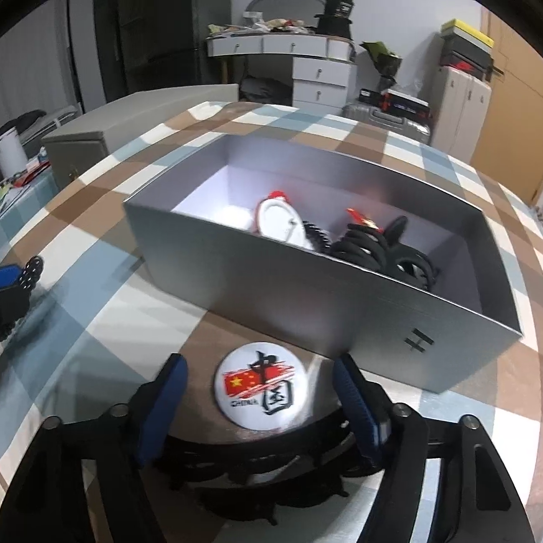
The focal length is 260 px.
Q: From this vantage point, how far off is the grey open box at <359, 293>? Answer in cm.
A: 8.2cm from the camera.
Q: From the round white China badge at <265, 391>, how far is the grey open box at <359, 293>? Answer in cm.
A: ~6.0cm
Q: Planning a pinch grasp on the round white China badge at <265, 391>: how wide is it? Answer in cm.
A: 4.3cm, roughly.
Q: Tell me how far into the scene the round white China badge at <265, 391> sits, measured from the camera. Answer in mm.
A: 109mm from the camera.
